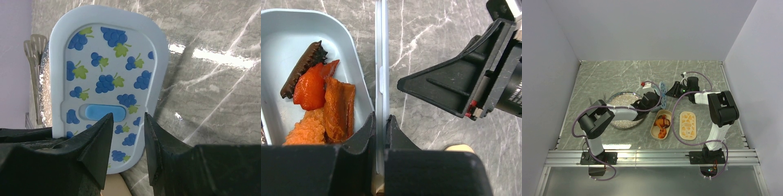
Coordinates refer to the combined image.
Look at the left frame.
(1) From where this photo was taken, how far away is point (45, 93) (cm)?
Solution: 46.8 cm
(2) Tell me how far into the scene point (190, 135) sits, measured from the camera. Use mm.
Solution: 154 mm
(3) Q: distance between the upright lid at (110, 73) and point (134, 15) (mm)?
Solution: 51 mm
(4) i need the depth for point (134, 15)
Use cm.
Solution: 12.3 cm
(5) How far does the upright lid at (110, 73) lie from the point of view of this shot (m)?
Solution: 0.141 m
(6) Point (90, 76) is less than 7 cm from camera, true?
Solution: No
